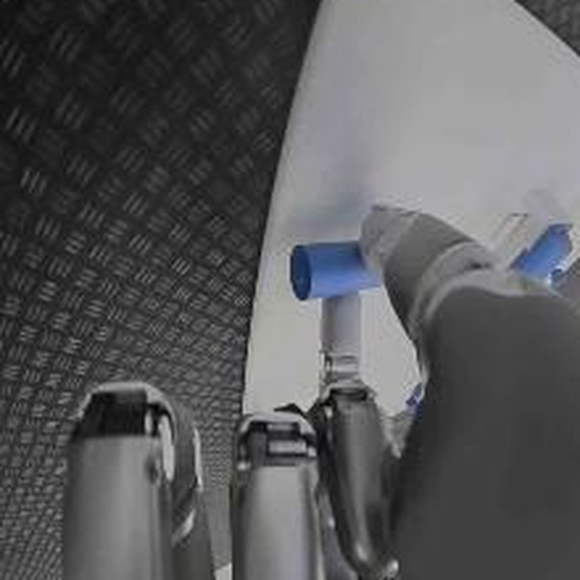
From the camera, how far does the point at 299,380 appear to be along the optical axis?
202mm

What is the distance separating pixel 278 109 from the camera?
0.09m

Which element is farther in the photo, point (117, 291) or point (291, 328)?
point (291, 328)

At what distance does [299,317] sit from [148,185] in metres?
0.08

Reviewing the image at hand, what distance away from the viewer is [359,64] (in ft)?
0.28

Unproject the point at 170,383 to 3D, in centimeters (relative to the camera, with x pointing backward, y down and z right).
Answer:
(-15.8, 3.1, -5.5)

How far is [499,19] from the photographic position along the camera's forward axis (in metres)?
0.09

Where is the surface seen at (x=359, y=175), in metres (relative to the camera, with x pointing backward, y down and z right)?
(-0.115, -0.030, 0.021)

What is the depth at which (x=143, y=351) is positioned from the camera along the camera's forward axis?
0.14m

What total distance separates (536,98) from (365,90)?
81 millimetres

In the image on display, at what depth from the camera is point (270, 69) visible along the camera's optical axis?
0.09 m

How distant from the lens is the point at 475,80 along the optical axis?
0.10 m

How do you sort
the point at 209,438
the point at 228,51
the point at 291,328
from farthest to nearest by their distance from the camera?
1. the point at 209,438
2. the point at 291,328
3. the point at 228,51

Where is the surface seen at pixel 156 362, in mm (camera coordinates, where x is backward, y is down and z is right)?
(-144, 21, -55)

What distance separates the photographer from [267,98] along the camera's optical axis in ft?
0.30

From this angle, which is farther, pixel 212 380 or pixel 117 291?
pixel 212 380

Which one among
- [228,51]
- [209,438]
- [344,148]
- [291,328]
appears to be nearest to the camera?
[228,51]

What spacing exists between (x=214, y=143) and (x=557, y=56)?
0.12 m

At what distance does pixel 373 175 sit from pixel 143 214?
7.1cm

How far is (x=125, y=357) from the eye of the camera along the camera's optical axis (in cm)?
13.3

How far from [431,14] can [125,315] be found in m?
0.12

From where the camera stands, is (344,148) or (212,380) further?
(212,380)

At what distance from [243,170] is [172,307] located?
0.05 metres
